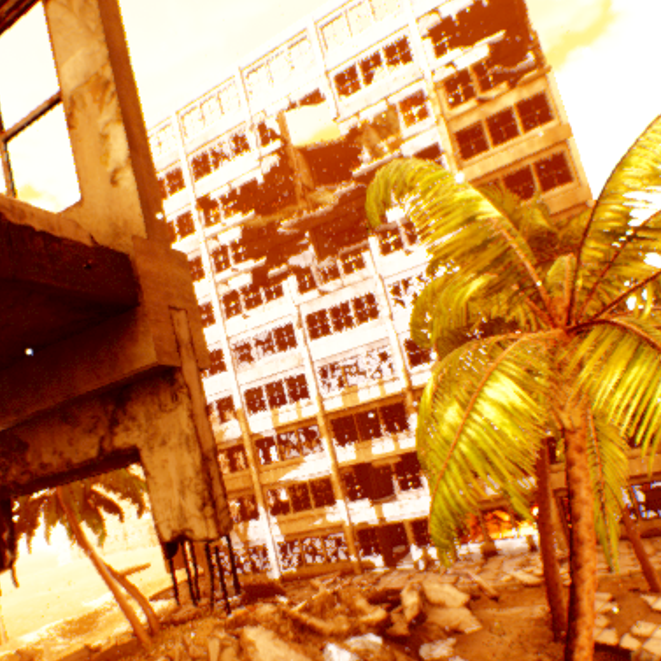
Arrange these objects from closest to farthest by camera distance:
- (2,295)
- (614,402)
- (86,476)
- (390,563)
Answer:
1. (2,295)
2. (86,476)
3. (614,402)
4. (390,563)

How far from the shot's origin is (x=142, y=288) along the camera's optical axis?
9.10 ft

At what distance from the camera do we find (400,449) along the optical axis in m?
28.6

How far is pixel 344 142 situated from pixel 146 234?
39.8 metres

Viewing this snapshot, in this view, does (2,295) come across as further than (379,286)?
No

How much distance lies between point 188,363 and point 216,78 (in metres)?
36.8

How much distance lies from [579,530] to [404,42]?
32034 mm

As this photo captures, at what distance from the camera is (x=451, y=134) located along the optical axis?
97.3ft

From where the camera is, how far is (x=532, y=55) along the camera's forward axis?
110 feet

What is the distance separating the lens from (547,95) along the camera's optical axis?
2807 centimetres

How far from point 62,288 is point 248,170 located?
33.2 m

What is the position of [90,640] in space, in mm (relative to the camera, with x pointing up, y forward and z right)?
(-18339, 29972, -14227)

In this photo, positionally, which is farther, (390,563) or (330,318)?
(330,318)

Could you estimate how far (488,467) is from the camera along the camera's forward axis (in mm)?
5212

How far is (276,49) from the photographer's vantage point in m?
34.3

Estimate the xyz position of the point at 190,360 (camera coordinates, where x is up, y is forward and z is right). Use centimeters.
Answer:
(-17, 293, -76)

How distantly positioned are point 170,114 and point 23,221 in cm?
3806

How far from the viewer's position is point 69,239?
247 cm

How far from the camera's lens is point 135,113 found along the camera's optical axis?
10.6ft

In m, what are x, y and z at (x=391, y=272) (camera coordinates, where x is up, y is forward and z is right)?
(2.77, 29.89, 2.98)

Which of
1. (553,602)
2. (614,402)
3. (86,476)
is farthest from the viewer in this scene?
(553,602)

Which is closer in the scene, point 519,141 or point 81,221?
point 81,221

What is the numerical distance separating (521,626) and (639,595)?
3.24m
